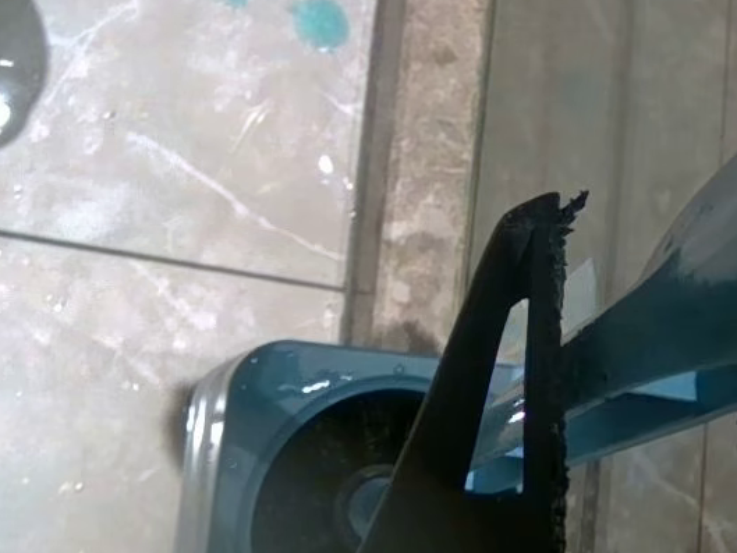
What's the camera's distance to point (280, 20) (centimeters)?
It's about 46.6 cm away.

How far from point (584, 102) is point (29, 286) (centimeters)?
Looks like 28.8 cm.

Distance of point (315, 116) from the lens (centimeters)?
Close to 46.0 cm.

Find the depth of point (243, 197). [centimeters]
Point (243, 197) sits about 44.4 cm away.

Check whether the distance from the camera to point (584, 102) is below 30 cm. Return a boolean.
false

